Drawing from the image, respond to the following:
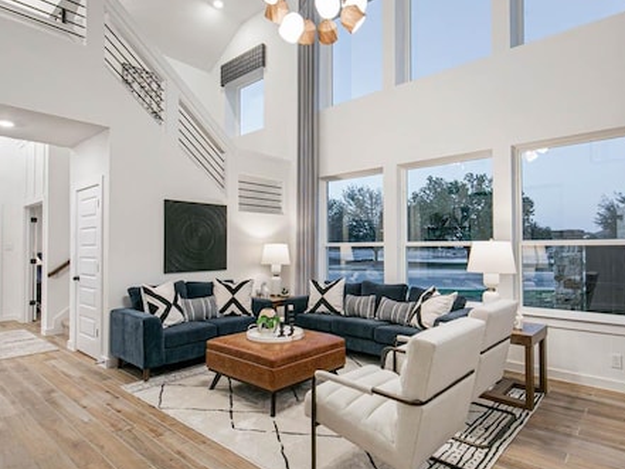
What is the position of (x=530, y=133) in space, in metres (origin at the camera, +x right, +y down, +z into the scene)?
(2.20, -1.01, 4.11)

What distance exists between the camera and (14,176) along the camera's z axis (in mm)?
6990

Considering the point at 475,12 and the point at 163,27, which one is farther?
the point at 163,27

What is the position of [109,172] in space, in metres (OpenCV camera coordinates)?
(-2.22, -0.68, 4.38)

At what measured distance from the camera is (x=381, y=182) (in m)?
5.49

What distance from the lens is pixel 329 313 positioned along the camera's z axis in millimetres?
4984

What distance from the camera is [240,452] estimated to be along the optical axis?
2.52 metres

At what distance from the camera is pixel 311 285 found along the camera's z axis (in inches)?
205

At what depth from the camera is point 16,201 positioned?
7029 mm

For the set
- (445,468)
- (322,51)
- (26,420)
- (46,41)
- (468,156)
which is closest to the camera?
(445,468)

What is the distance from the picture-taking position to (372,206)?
18.5 feet

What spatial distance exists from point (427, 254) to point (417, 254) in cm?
14

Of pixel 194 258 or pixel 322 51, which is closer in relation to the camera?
pixel 194 258

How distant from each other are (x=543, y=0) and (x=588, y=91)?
122cm

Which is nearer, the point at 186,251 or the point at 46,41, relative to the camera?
the point at 46,41

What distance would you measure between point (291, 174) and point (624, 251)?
4306mm

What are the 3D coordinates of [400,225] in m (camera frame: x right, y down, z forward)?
(1.13, -0.11, 5.23)

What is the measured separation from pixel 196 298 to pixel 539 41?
4565 mm

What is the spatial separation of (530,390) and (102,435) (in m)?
3.17

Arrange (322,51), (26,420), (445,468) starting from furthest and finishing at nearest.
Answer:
1. (322,51)
2. (26,420)
3. (445,468)

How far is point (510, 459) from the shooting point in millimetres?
2473

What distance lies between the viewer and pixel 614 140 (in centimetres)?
379

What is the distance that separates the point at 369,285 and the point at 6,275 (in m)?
6.36
